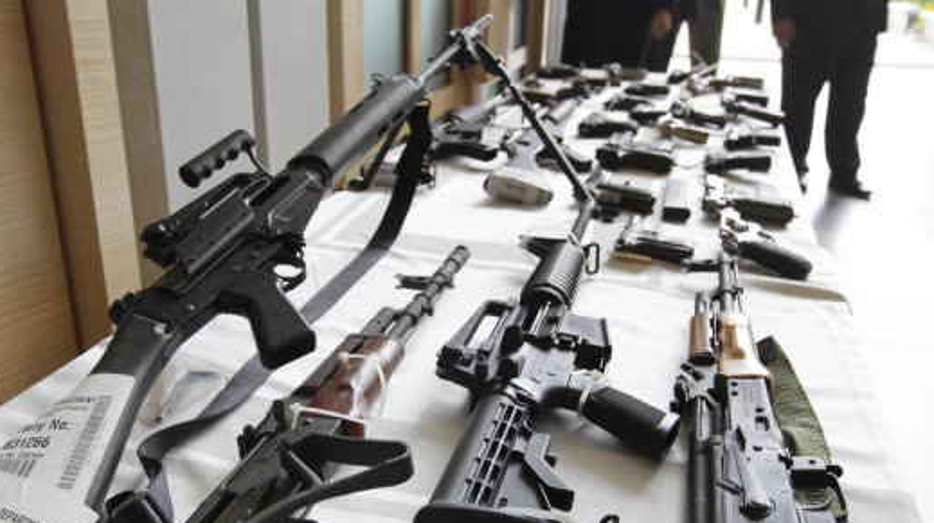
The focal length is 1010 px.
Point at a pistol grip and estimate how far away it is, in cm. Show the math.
Position in the image: (269, 319)
Endpoints: (240, 281), (299, 356)
Span in the image = sqrt((299 - 240)^2 + (356 - 281)^2) = 95 px
Real span: about 10.9 cm
Distance = focal length * real span / span in the image = 1010 * 10.9 / 95 = 115.9 cm
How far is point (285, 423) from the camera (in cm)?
100.9
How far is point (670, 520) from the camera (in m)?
1.047
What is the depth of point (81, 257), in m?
1.658
